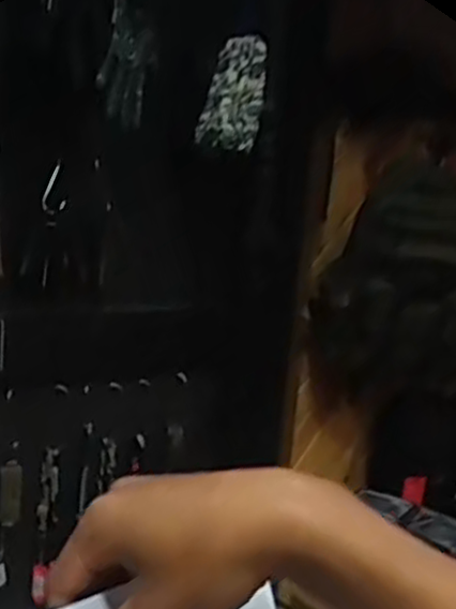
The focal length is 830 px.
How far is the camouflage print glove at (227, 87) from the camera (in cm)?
152.2
